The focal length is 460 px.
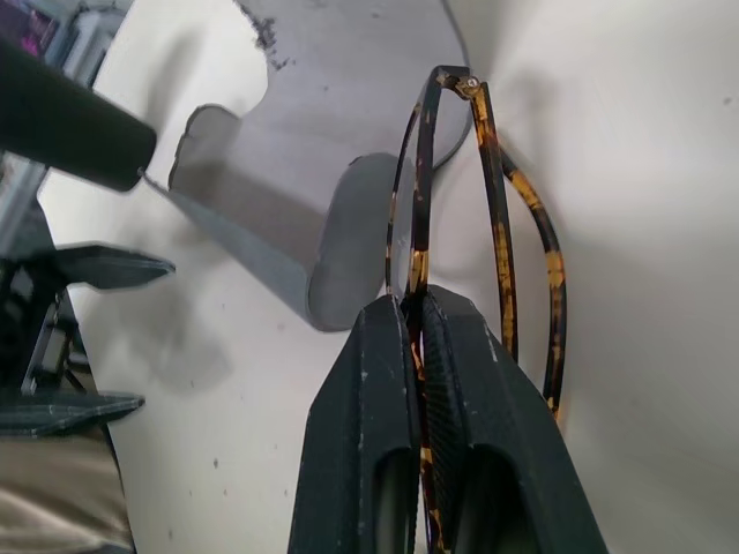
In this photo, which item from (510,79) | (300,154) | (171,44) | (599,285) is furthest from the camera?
(171,44)

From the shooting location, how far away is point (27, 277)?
0.689 ft

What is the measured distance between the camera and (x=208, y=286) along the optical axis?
225 millimetres

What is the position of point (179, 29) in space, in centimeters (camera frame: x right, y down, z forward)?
(-15.9, -21.1, 38.8)

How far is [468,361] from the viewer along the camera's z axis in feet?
0.22

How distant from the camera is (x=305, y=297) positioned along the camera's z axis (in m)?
0.13

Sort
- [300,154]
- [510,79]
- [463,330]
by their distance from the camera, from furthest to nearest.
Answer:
[300,154], [510,79], [463,330]

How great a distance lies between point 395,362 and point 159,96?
0.38 metres

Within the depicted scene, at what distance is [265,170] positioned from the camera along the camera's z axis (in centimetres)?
21.7

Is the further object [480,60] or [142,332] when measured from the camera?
[142,332]

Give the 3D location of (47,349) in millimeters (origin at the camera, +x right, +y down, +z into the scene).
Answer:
(-149, 35, 212)

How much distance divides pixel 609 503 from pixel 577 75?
10.4cm

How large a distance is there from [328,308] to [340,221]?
1.06 inches

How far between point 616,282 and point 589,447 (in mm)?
36

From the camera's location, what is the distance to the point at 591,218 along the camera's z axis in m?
0.11

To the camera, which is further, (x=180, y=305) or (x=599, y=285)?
(x=180, y=305)

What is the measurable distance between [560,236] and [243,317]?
13.5cm

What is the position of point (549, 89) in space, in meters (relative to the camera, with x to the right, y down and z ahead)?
(0.051, -0.051, 0.125)

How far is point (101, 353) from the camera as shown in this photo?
29.2cm

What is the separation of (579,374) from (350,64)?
6.05 inches

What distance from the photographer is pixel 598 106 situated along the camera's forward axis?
114mm

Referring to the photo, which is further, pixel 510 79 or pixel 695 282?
pixel 510 79

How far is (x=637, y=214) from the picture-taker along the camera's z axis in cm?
10.1
